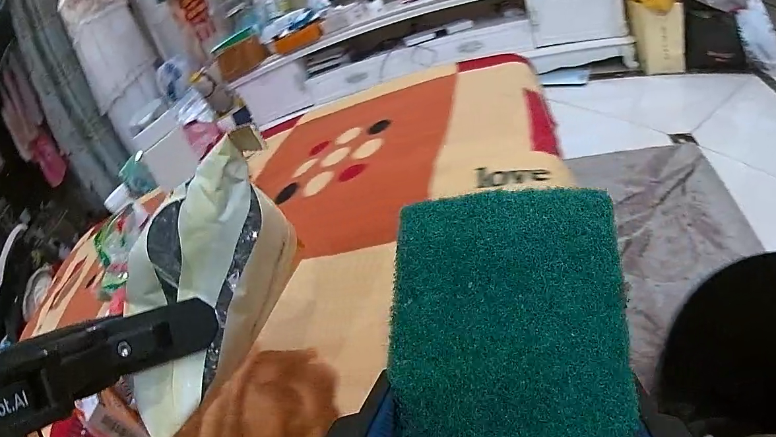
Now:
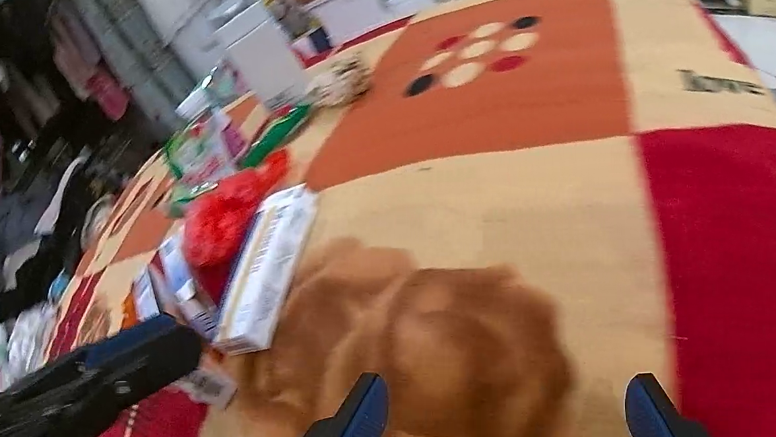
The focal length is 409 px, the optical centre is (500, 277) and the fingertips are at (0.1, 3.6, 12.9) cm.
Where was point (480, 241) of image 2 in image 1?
[301, 329]
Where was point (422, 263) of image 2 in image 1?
[265, 346]
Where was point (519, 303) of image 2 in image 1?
[315, 376]
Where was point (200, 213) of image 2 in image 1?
[122, 299]
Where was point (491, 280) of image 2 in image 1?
[302, 359]
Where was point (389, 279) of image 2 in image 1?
[244, 358]
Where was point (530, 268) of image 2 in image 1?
[326, 350]
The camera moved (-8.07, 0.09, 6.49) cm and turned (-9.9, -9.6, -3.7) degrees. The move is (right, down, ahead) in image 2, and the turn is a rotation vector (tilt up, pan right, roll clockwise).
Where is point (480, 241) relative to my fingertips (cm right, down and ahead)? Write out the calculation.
In image 1: (301, 329)
Lens distortion: too large to triangulate
Estimated depth ≈ 20.2 cm
Right of the camera = (x - centre x) × depth / focal length = (480 - 500) × 20.2 / 409 = -1.0 cm
Down from the camera = (y - centre y) × depth / focal length = (241 - 277) × 20.2 / 409 = -1.8 cm
Offset = (right, down, depth) - fingertips = (-1.0, -1.8, 20.2) - (0.1, 3.6, 12.9) = (-1.1, -5.4, 7.3) cm
Between the fingers? no
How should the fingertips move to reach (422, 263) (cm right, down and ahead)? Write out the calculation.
In image 1: (265, 346)
Lens distortion: too large to triangulate
Estimated depth ≈ 20.6 cm
Right of the camera = (x - centre x) × depth / focal length = (422 - 500) × 20.6 / 409 = -3.9 cm
Down from the camera = (y - centre y) × depth / focal length = (263 - 277) × 20.6 / 409 = -0.7 cm
Offset = (right, down, depth) - fingertips = (-3.9, -0.7, 20.6) - (0.1, 3.6, 12.9) = (-4.0, -4.3, 7.7) cm
Between the fingers? no
